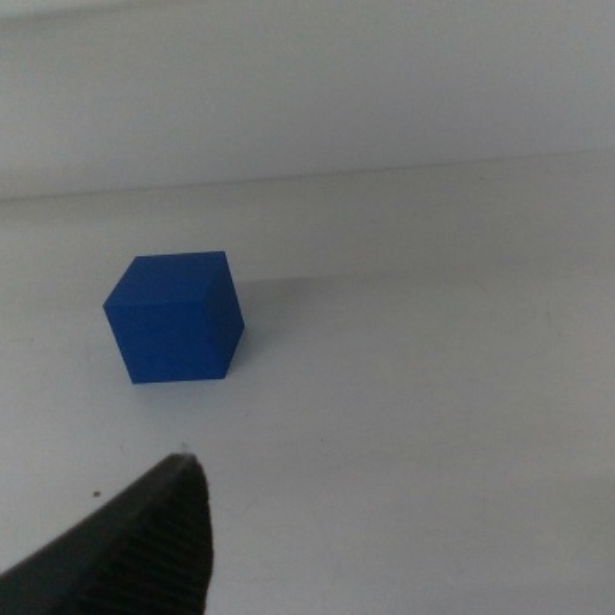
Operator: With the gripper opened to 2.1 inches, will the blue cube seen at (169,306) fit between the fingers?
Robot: No
